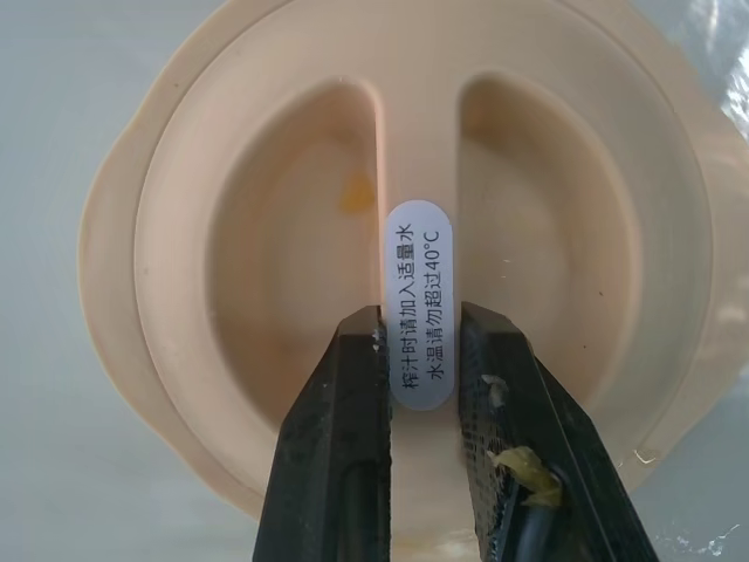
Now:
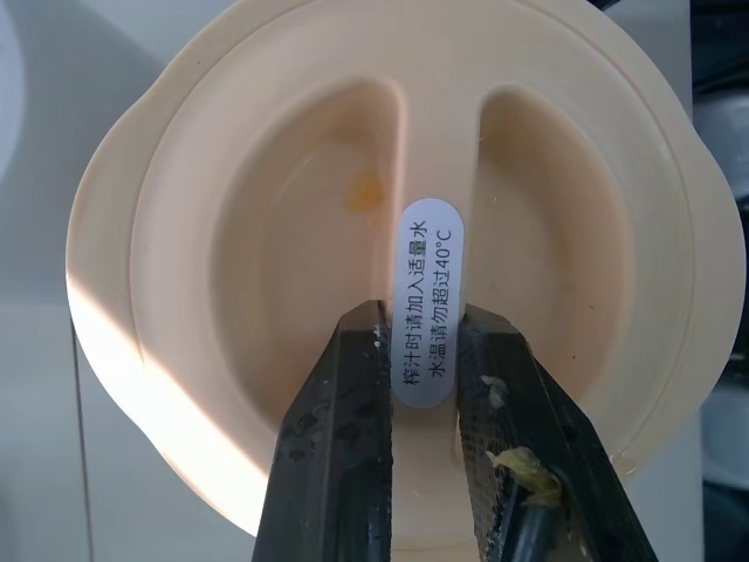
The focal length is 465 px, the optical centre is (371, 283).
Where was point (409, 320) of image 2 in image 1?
moved
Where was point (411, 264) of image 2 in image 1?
moved
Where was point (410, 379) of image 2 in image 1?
moved
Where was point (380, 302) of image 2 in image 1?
moved
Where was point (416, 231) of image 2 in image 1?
moved
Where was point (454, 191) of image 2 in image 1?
moved
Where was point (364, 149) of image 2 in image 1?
moved
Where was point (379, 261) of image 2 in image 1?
moved
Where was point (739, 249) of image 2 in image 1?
out of view
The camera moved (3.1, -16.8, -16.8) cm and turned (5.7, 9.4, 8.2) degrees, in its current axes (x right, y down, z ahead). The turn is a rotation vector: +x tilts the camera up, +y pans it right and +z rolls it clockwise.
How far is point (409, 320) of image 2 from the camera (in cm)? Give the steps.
Same point in image 1: it moved, so can't triangulate
Estimated depth ≈ 8.8 cm
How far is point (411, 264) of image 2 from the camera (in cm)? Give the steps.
Same point in image 1: it moved, so can't triangulate
Estimated depth ≈ 8.8 cm
